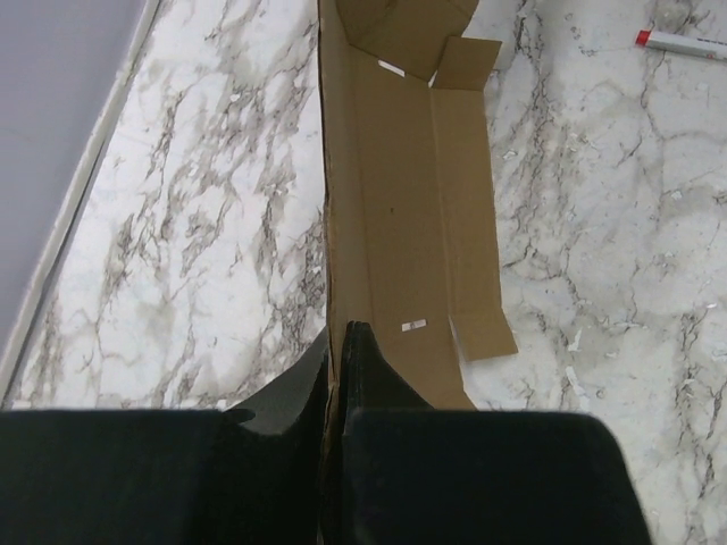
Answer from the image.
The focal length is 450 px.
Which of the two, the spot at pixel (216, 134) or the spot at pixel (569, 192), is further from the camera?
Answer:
spot at pixel (216, 134)
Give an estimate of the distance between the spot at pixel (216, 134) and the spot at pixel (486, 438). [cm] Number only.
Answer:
48.4
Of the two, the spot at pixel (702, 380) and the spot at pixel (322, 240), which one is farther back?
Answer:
spot at pixel (322, 240)
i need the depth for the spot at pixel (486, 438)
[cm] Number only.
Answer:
3.3
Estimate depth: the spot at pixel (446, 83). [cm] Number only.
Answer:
33.2
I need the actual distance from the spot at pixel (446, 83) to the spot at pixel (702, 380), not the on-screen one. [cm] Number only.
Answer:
27.9
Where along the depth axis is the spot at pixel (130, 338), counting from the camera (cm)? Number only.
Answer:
46.9
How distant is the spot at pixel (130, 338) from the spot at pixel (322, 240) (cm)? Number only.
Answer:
24.0
